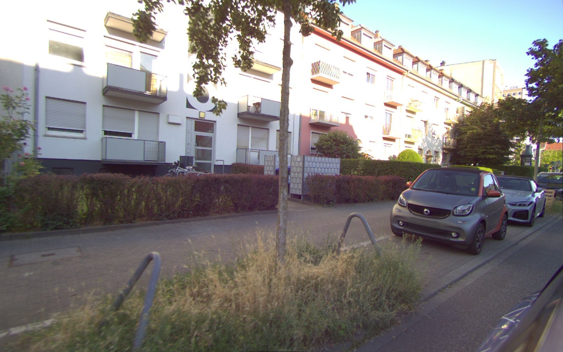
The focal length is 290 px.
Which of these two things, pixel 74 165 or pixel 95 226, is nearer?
pixel 95 226

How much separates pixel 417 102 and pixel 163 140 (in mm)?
26392

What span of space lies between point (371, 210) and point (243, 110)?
29.9 feet

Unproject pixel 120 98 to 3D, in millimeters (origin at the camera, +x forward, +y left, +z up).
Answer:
(12475, 6760, 3046)

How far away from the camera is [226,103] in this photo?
3887mm

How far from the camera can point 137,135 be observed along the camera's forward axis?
1306cm

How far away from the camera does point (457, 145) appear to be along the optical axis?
34.8 m

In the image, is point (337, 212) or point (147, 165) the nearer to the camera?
point (337, 212)

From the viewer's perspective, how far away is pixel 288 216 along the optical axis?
7.90 m

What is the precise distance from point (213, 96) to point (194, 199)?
362 cm

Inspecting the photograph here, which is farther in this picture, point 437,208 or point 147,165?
point 147,165

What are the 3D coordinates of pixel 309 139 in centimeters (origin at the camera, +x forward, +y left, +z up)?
(1995, -219, 216)

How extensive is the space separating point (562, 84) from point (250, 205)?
1471cm

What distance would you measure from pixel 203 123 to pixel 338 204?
9762mm

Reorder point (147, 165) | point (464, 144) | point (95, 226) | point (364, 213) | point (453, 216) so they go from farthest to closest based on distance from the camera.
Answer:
point (464, 144) > point (147, 165) > point (364, 213) > point (453, 216) > point (95, 226)

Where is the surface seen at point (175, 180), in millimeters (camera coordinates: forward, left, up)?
(6523, 2301, -174)

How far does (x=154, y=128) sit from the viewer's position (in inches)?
532

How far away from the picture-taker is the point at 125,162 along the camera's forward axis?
11.8 metres

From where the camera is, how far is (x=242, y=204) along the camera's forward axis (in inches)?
306

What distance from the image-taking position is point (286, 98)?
3103 millimetres

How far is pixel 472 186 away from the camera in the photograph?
6.93 meters

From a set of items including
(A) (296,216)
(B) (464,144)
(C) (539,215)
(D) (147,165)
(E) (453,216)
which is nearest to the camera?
(E) (453,216)

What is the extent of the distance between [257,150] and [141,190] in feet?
37.2
